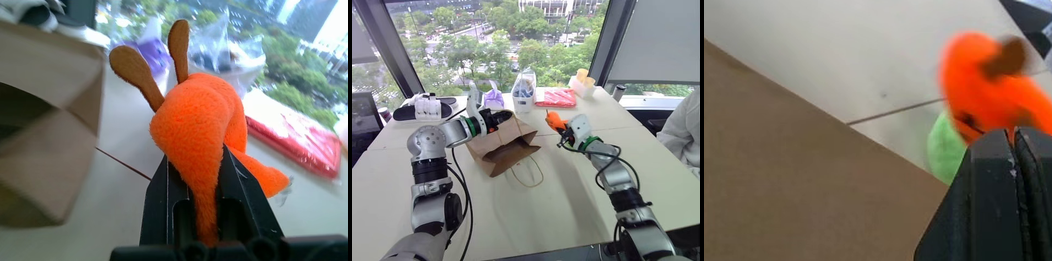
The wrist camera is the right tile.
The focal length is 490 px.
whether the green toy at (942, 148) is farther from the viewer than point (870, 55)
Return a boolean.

false

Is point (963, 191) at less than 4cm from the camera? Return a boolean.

false

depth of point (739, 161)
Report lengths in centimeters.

26.7cm

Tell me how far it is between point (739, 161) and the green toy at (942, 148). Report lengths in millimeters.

137mm

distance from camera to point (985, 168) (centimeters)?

7.2cm

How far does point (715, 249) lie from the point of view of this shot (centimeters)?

23.1cm

